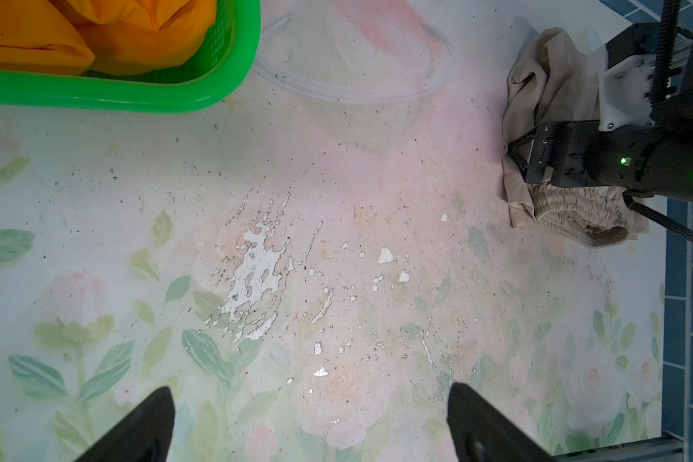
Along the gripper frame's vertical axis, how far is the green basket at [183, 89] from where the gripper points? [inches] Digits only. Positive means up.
3.4
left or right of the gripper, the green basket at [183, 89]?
left
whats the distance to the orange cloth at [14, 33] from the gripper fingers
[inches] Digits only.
9.7
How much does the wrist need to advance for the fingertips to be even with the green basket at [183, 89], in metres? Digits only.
0.134
